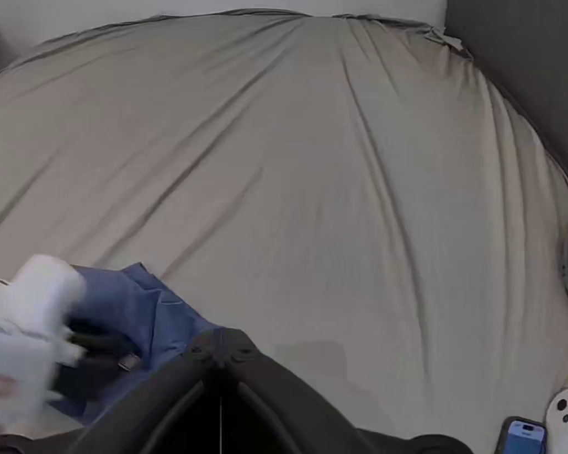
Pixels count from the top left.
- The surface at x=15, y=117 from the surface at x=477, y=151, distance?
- 114.9cm
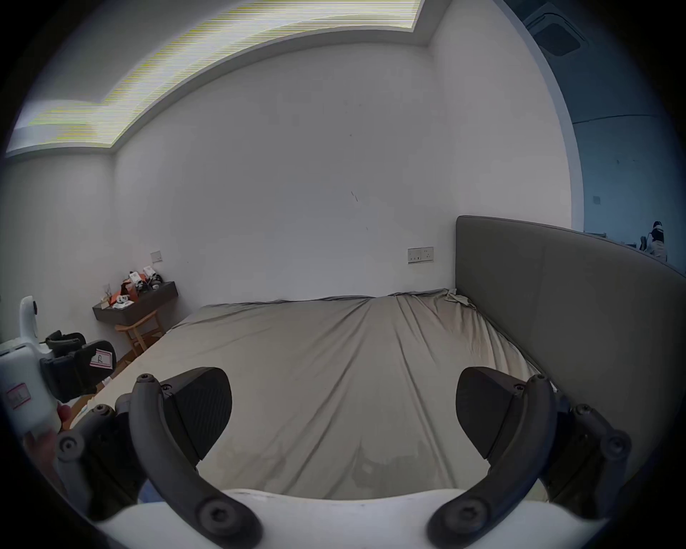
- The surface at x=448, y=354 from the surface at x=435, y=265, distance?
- 71.8cm
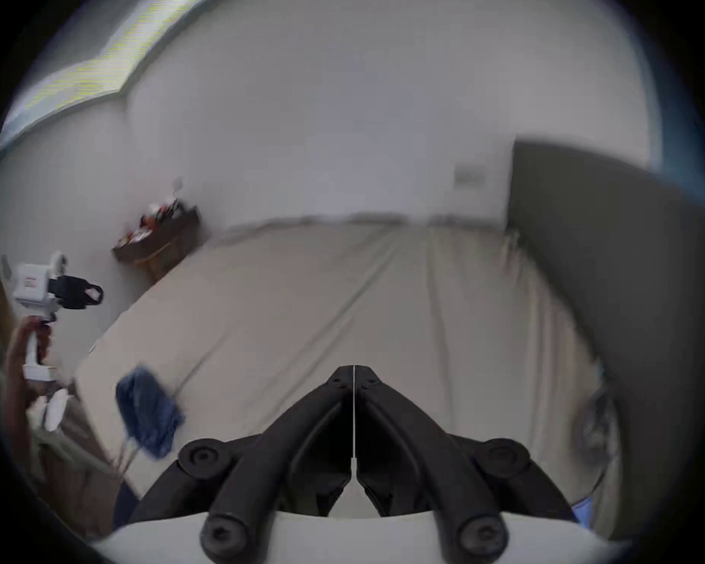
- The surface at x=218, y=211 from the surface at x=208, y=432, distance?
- 159.2cm
